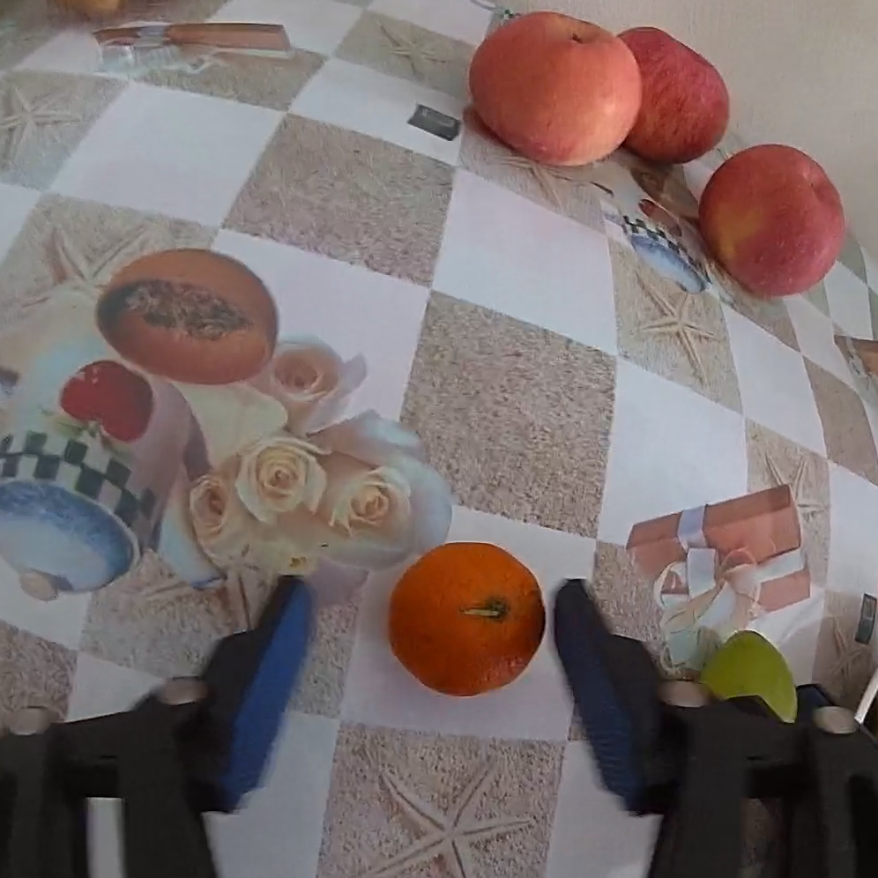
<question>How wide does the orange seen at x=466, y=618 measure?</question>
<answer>34 millimeters</answer>
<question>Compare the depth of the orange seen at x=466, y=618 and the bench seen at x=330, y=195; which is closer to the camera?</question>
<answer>the orange</answer>
